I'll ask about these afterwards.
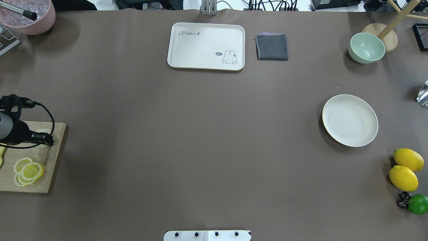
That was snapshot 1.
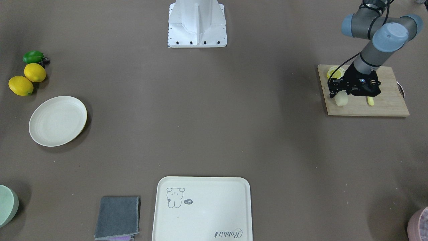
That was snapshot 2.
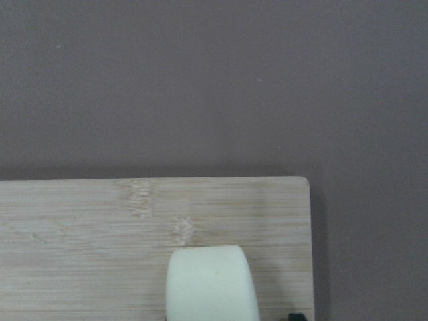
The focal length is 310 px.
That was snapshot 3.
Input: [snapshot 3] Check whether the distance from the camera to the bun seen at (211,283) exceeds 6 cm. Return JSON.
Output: {"answer": true}
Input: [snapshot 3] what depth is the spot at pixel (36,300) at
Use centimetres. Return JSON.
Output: {"answer_cm": 15.1}
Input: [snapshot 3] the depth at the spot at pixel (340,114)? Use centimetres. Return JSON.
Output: {"answer_cm": 17.3}
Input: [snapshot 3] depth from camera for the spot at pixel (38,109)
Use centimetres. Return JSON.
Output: {"answer_cm": 17.4}
